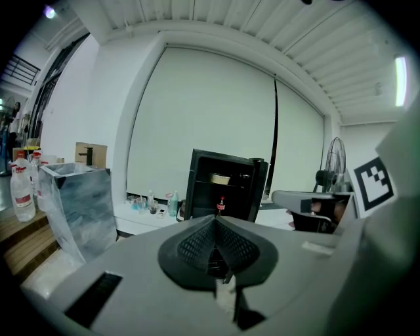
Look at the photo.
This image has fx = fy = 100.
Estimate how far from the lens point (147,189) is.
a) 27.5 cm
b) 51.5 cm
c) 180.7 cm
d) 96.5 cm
d) 96.5 cm
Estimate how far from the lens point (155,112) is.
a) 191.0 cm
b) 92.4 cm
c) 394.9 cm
b) 92.4 cm
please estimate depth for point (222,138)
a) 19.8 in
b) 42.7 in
b) 42.7 in
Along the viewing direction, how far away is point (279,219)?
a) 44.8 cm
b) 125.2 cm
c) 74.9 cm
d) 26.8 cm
b) 125.2 cm
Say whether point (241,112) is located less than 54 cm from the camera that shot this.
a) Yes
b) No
b) No
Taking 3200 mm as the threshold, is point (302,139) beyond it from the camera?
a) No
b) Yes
a) No
